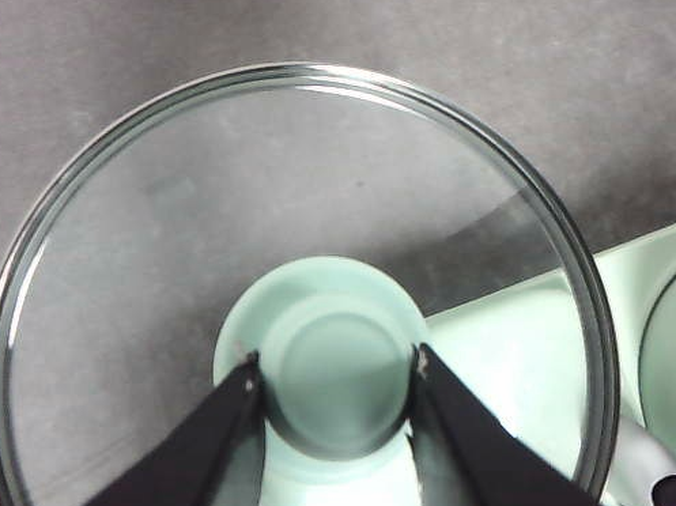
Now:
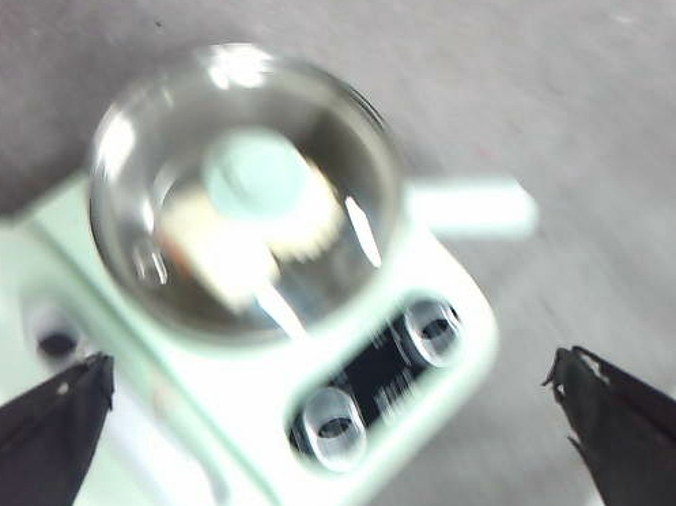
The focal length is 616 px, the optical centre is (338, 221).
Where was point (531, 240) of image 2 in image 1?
out of view
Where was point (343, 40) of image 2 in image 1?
out of view
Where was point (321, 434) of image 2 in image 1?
out of view
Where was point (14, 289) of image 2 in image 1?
[573, 373]
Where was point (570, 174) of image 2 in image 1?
out of view
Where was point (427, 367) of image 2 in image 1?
out of view
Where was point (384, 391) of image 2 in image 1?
out of view
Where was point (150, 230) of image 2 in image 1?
out of view
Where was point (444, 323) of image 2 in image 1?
out of view
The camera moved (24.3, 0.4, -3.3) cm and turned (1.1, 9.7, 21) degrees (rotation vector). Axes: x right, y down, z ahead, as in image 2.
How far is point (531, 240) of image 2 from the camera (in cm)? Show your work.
Match in image 1: out of view, so can't triangulate
Depth by eye ≈ 48.2 cm
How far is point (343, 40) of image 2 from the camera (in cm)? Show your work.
Match in image 1: out of view, so can't triangulate
Depth by eye ≈ 49.1 cm
